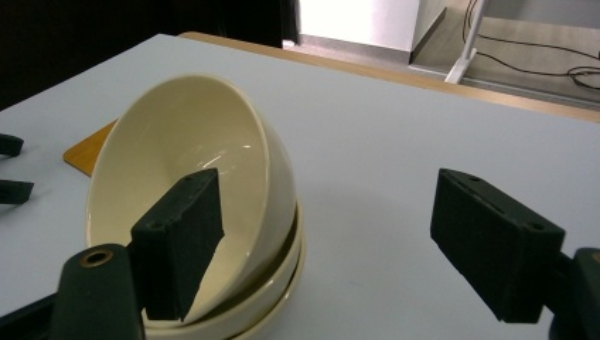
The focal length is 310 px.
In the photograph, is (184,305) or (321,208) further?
(321,208)

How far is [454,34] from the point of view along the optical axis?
2020 millimetres

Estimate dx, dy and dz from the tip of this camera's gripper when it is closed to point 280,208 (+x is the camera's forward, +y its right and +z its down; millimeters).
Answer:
(30, -17, 9)

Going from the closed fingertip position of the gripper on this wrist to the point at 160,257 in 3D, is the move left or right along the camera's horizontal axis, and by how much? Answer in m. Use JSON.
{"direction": "left", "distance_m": 0.040}

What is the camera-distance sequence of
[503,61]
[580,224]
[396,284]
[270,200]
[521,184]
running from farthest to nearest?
[503,61]
[521,184]
[580,224]
[396,284]
[270,200]

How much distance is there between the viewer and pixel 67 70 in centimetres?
114.8

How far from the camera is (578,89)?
1.518 meters

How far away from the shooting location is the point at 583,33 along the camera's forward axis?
1925 millimetres

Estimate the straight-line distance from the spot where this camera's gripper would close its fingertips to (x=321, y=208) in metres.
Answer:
0.176

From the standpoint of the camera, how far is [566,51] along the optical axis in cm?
178.1

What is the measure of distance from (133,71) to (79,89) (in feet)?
0.279

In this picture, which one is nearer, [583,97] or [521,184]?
[521,184]

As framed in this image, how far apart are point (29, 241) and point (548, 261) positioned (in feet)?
1.223

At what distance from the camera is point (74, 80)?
0.509 meters

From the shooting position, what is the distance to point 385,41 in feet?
5.923

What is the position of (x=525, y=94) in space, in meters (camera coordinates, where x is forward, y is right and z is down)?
(1.522, 1.135, -0.382)

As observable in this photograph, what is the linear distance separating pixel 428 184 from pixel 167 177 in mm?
233

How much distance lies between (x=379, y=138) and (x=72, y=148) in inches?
14.36

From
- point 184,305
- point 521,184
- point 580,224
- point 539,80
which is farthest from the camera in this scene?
point 539,80

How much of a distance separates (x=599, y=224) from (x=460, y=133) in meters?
0.143

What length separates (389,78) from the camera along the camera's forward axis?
0.469 m

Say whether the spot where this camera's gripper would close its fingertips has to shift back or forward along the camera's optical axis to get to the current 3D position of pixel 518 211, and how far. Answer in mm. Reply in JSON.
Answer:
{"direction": "back", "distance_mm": 40}

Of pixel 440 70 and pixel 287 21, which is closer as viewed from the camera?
pixel 440 70

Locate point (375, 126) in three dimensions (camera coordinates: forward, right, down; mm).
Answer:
(366, 92, -52)

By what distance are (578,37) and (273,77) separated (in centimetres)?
236.7

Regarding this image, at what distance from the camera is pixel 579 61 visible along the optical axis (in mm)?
1698

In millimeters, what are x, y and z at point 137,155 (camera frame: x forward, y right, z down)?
(205, -108, -10)
